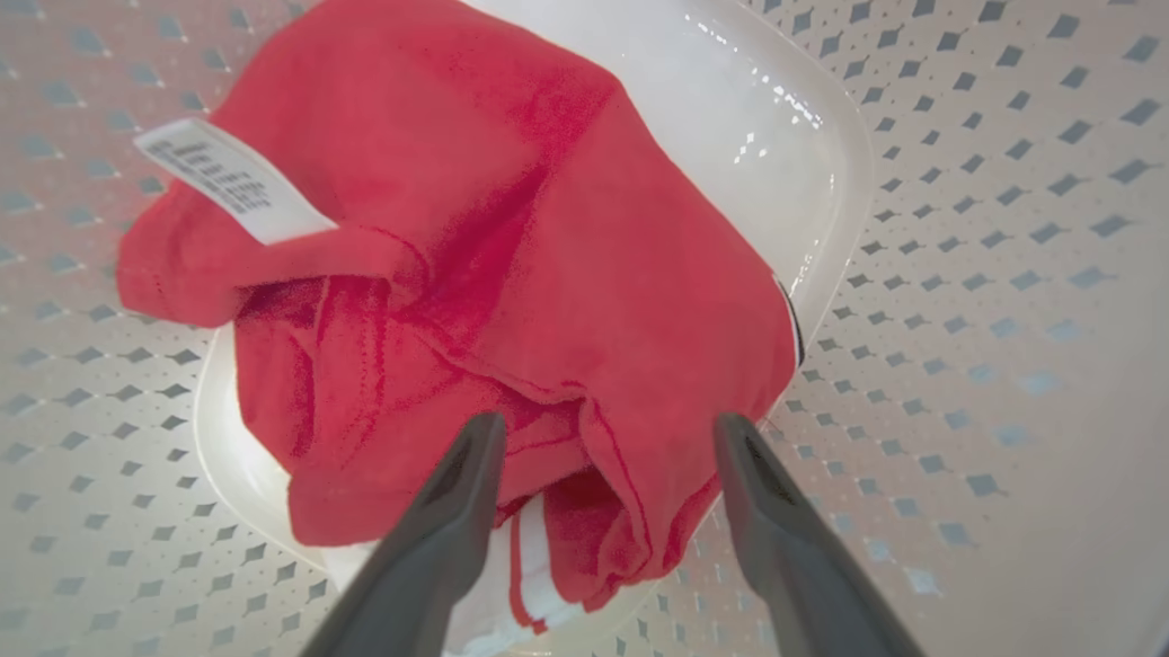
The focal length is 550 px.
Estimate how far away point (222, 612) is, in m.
0.156
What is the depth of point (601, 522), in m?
0.134
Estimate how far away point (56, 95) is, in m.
0.110
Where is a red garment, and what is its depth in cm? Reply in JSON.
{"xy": [531, 285], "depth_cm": 14.0}
